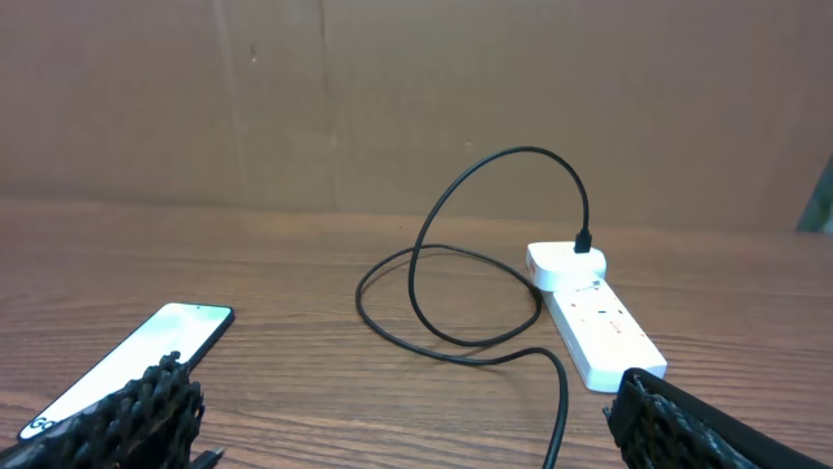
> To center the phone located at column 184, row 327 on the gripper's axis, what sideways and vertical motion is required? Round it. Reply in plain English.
Go 21 cm to the left and 17 cm down.
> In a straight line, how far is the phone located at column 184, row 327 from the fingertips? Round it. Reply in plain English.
I'd put it at 36 cm.
